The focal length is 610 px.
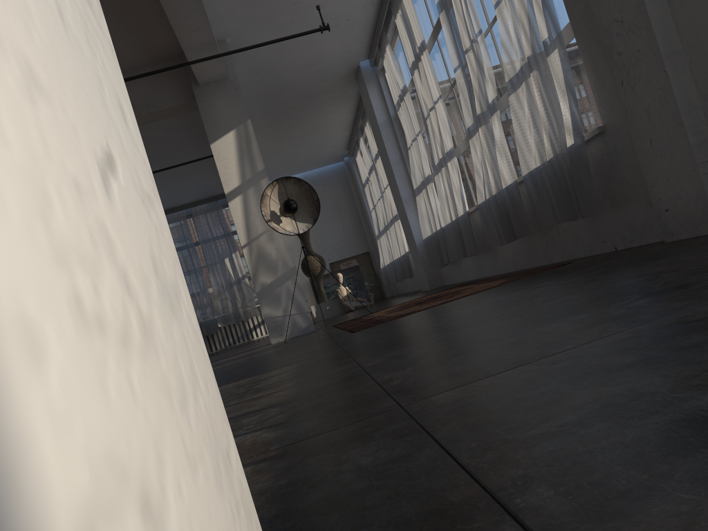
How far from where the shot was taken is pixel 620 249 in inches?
174

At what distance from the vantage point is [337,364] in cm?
256

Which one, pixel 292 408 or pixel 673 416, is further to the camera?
pixel 292 408

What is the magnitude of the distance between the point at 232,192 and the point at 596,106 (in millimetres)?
4904

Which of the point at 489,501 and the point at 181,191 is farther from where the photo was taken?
the point at 181,191

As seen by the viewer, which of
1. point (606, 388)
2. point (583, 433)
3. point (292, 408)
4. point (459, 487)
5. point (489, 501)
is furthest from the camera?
point (292, 408)

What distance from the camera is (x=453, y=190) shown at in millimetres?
7429

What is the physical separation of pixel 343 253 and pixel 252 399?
14.8 m

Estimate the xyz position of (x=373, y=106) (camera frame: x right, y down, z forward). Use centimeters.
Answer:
(-11, -289, 1030)

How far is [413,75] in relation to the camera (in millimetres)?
8143

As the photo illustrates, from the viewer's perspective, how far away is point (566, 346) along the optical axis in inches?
52.6

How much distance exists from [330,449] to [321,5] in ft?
25.7

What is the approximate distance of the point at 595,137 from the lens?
4327 millimetres

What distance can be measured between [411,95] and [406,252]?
12.6ft

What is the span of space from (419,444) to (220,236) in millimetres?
16115

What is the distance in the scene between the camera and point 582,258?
4949mm

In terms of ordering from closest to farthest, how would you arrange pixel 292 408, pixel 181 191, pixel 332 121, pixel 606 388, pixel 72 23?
1. pixel 72 23
2. pixel 606 388
3. pixel 292 408
4. pixel 332 121
5. pixel 181 191

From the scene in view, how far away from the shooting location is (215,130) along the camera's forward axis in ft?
25.9

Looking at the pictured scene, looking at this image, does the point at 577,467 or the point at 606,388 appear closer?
the point at 577,467

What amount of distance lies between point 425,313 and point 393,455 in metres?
3.25

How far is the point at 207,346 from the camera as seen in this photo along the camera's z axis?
16.0m

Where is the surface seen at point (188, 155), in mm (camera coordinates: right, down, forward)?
(-3839, -2462, 12257)

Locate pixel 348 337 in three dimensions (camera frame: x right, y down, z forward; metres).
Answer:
(-0.21, 0.40, 4.21)
